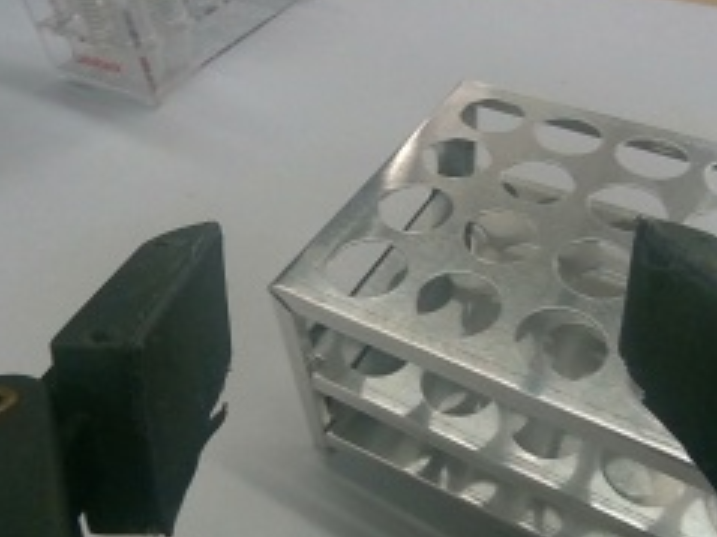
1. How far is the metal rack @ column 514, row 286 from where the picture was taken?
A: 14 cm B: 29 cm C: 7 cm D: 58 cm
A
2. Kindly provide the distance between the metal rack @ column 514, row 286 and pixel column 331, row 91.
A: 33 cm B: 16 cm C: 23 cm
C
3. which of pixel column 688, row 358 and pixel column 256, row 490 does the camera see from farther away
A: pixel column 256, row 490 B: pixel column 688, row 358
A
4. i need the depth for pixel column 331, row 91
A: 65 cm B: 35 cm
B
